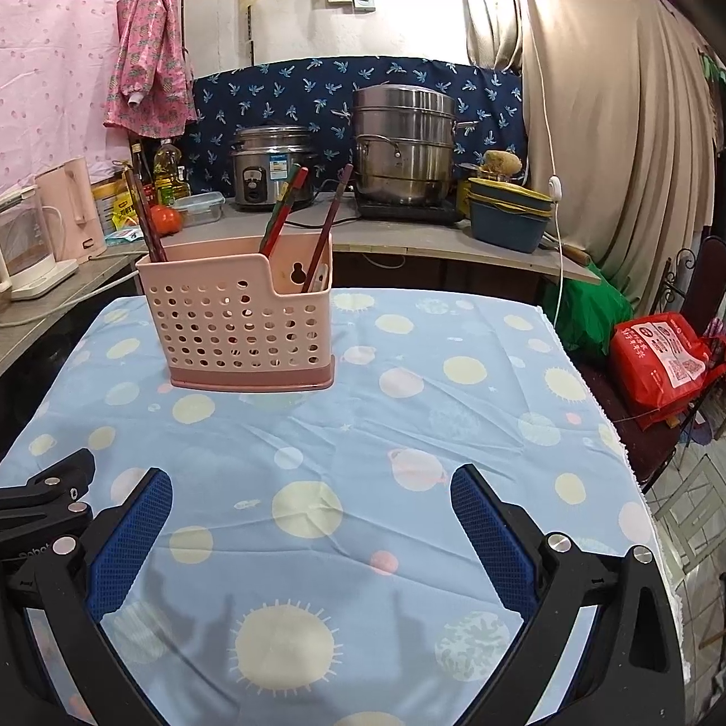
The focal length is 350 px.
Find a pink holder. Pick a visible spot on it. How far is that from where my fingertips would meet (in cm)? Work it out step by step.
Where the fingertips would meet: pixel (315, 471), depth ~ 12.9 cm
Pink holder: pixel (237, 324), depth ~ 31.5 cm
Forward = object depth - fingertip depth = 31.5 - 12.9 = 18.6 cm
Right of the fingertips ~ -7.1 cm
Down from the fingertips ~ -8.4 cm
Distance = sqrt(forward**2 + right**2 + down**2) = sqrt(18.6**2 + (-7.1)**2 + (-8.4)**2) = 21.6 cm
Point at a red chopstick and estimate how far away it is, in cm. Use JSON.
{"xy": [302, 172], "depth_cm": 27.8}
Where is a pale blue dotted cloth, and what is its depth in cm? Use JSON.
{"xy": [311, 583], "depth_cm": 20.1}
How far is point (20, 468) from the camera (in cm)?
27.1
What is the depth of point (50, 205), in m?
0.516
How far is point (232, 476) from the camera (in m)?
0.275
